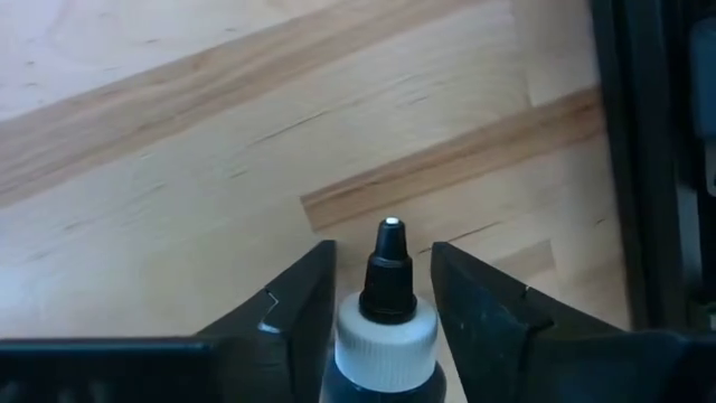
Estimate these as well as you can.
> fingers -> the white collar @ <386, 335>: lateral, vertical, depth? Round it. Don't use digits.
left by zero inches, then down by zero inches, then back by one inch
